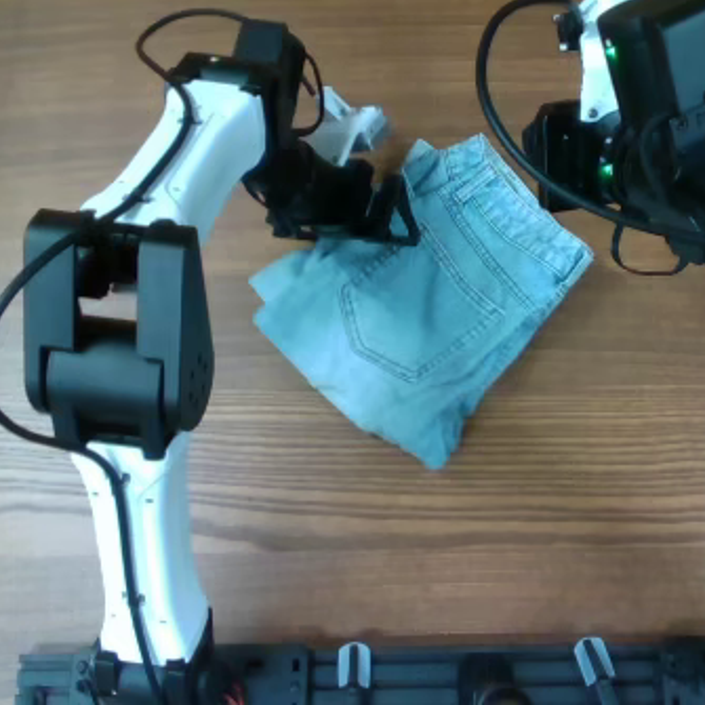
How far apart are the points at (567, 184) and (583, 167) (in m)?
0.016
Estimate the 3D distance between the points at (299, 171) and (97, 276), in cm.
26.7
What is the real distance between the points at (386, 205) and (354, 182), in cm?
3.4
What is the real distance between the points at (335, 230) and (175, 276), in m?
0.316
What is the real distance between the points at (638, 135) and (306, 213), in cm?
36.0
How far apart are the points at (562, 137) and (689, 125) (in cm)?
12.4
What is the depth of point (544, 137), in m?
0.606
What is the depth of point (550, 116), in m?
0.602
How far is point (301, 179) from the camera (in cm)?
80.7
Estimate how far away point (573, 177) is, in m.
0.621
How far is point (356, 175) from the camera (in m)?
0.833
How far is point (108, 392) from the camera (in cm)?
54.5
